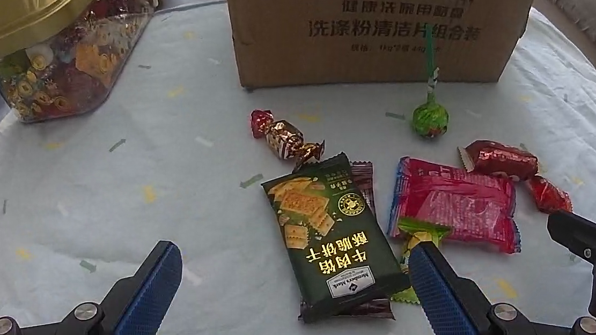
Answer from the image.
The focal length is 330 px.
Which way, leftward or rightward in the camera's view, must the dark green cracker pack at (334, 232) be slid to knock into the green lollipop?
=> Rightward
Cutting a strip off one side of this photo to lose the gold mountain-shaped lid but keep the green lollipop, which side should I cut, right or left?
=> Left
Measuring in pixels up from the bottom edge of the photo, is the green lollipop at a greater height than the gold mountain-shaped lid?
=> No
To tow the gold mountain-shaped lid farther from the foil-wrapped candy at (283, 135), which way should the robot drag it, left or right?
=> Left
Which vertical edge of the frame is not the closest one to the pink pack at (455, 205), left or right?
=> Left
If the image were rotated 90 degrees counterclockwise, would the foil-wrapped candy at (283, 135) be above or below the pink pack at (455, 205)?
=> Below
